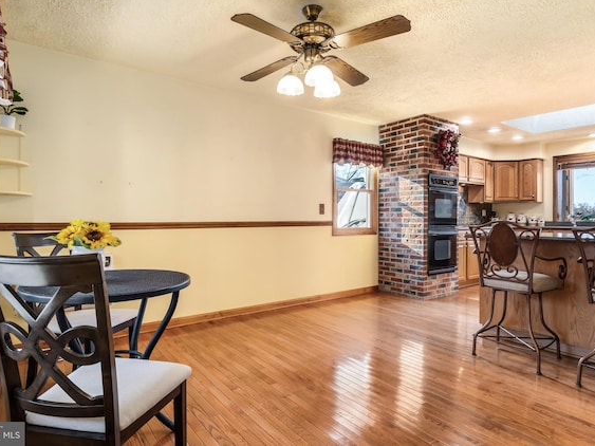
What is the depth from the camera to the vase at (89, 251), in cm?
178.8
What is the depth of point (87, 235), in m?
1.769
